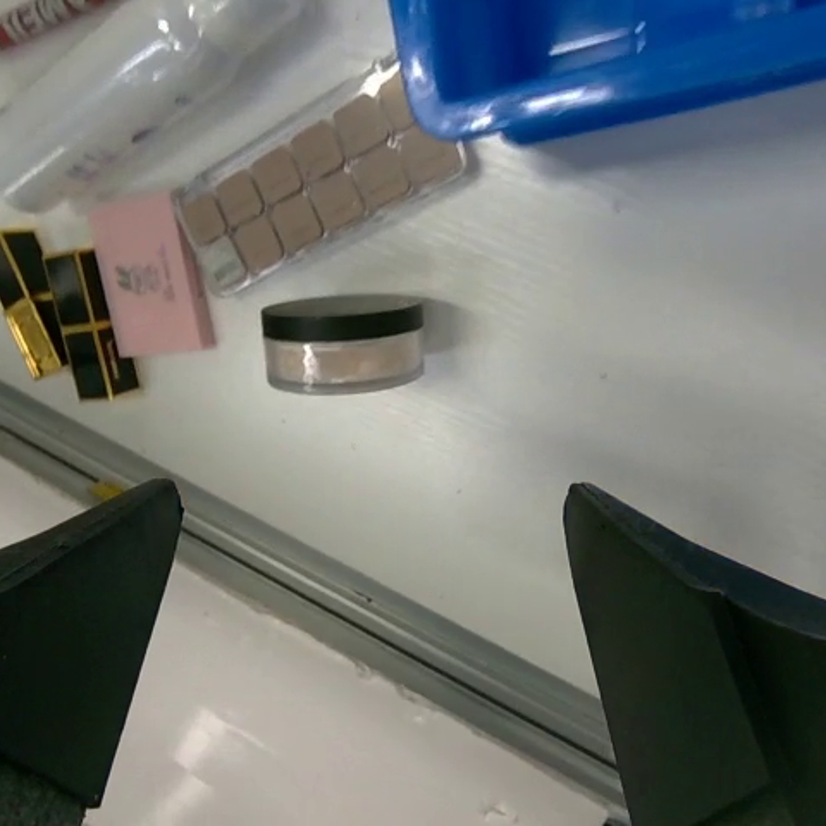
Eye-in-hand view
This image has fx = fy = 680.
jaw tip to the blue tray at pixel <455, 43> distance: 12.3 centimetres
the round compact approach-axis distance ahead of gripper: 8.7 centimetres
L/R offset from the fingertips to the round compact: 1.7 centimetres left
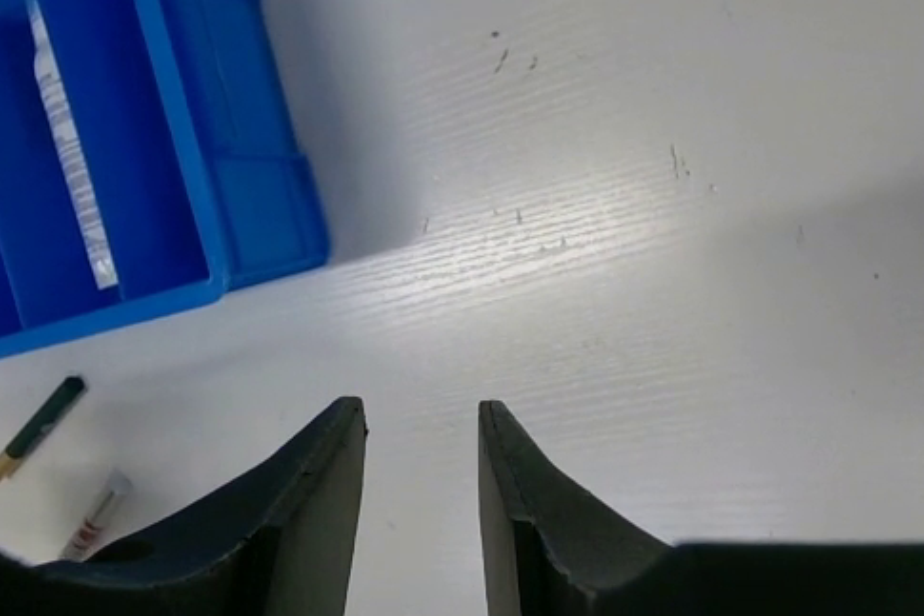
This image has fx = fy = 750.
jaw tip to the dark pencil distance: 41.3 centimetres
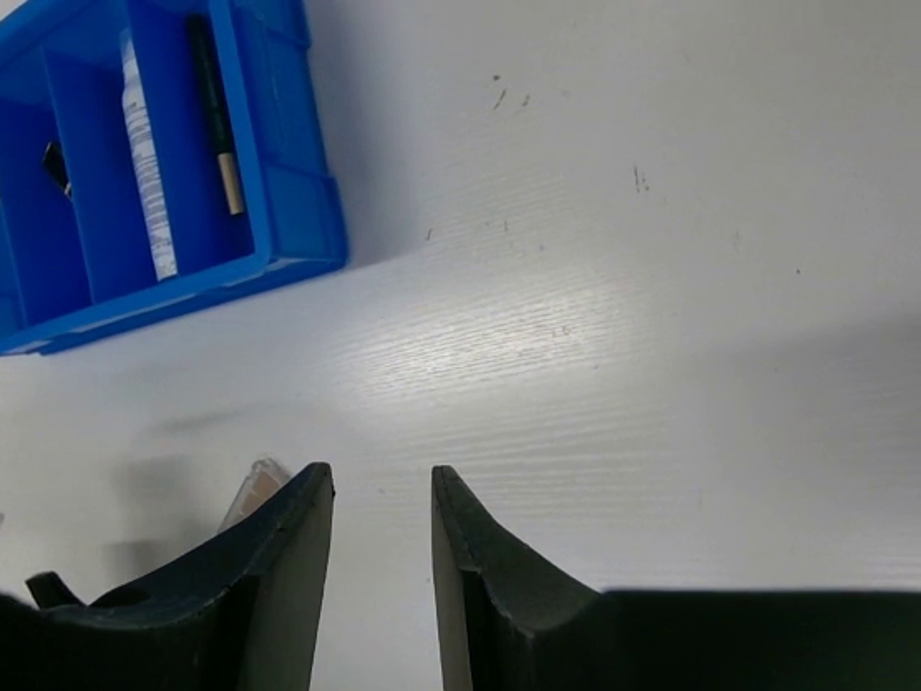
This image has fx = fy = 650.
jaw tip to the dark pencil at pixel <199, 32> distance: 38.4 centimetres
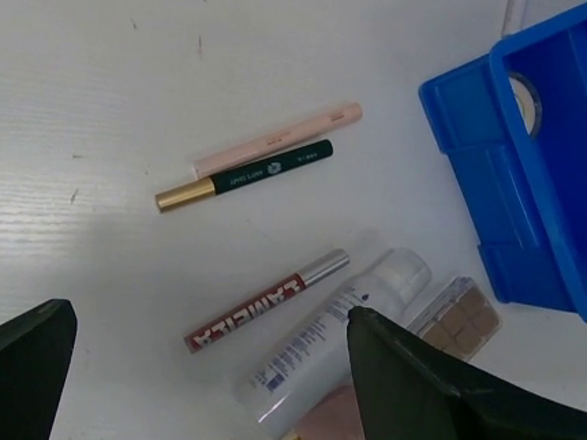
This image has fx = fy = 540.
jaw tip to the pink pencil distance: 24.4 centimetres
